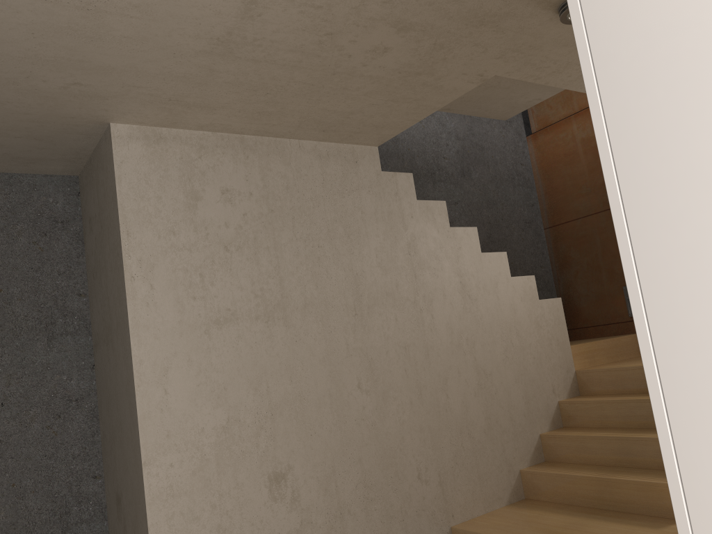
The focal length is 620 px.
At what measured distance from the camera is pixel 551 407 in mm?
4279

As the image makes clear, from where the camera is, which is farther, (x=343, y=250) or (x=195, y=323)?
(x=343, y=250)

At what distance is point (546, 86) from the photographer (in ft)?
13.4

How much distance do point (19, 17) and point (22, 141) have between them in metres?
1.12

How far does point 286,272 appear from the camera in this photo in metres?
3.32

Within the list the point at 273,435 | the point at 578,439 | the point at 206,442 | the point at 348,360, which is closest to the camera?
the point at 206,442

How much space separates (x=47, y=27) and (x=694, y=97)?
6.83 ft

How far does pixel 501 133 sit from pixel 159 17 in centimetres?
422

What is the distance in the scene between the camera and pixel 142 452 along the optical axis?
2737 millimetres

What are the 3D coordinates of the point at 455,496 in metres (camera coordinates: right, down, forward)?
(0.59, 1.36, 3.66)

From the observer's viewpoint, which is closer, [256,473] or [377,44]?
[377,44]

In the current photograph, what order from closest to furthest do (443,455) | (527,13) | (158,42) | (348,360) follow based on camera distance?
1. (158,42)
2. (527,13)
3. (348,360)
4. (443,455)

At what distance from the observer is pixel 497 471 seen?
3.88 m

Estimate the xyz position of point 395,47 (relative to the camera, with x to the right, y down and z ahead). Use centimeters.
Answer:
(17, -93, 262)

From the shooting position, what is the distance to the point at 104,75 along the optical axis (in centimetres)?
250

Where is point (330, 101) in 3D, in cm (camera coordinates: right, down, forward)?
(-13, -82, 308)

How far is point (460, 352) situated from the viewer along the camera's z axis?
12.8 ft

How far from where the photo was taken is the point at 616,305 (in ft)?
17.4

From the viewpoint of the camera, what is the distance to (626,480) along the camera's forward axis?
3379mm

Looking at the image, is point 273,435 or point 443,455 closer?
point 273,435

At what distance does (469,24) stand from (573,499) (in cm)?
276

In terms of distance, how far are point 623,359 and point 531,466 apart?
137 cm

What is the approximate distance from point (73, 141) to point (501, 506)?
3240mm
